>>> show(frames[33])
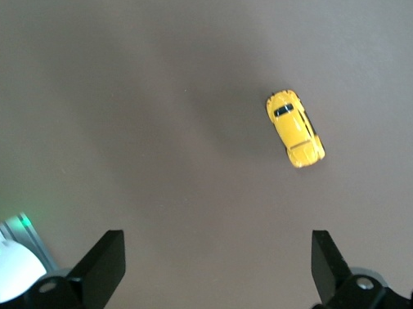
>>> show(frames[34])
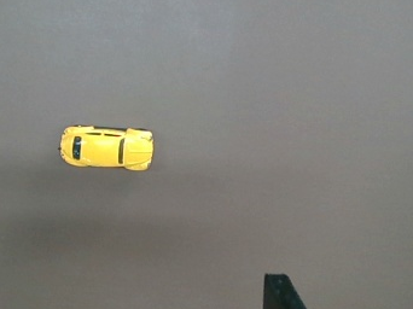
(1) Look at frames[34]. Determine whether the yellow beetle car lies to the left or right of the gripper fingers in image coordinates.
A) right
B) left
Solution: B) left
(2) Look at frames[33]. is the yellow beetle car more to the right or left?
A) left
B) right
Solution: B) right
